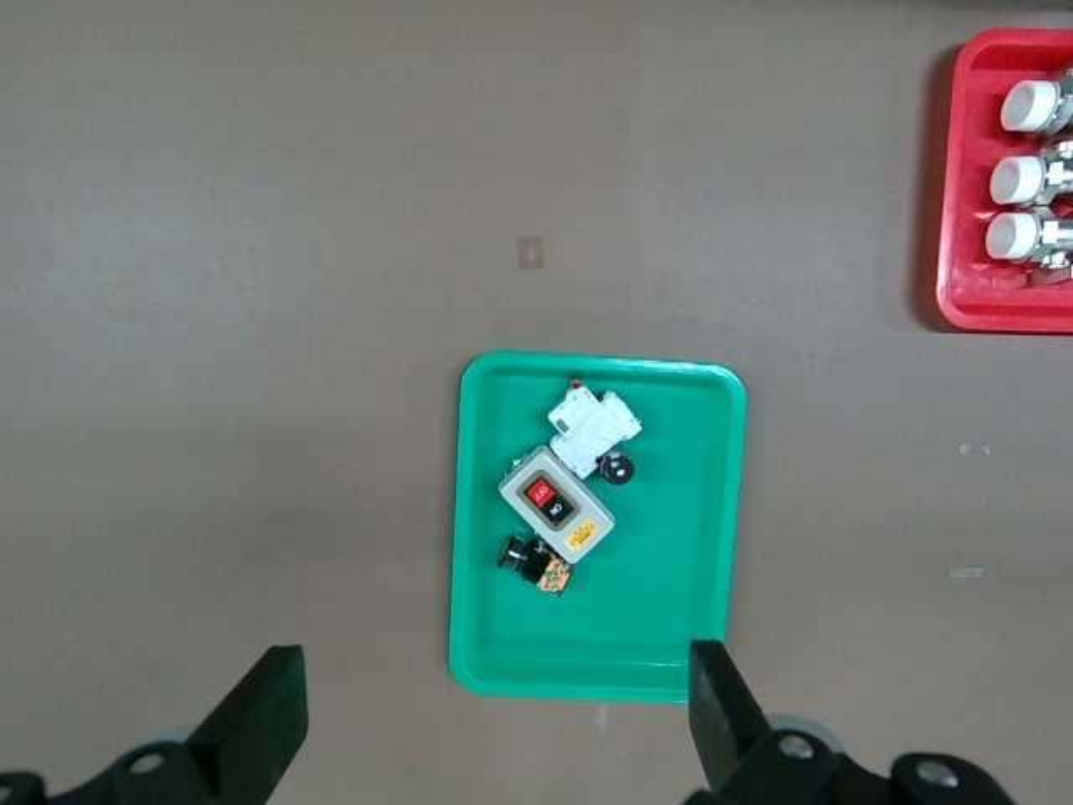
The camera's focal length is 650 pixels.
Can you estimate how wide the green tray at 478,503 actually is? Approximately 26.4 cm.
